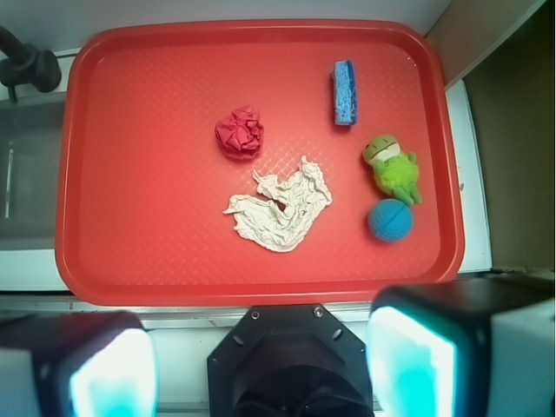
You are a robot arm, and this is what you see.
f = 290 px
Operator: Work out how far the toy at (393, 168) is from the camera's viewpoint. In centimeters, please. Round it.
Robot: 27 centimeters.
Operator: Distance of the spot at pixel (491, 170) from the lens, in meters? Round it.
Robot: 0.30 meters.
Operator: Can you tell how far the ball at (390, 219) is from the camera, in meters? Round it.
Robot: 0.26 meters.
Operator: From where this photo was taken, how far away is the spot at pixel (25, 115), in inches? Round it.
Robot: 12 inches.
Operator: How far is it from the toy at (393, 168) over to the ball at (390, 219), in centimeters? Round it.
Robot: 5 centimeters.
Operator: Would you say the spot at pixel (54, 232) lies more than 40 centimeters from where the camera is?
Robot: No.
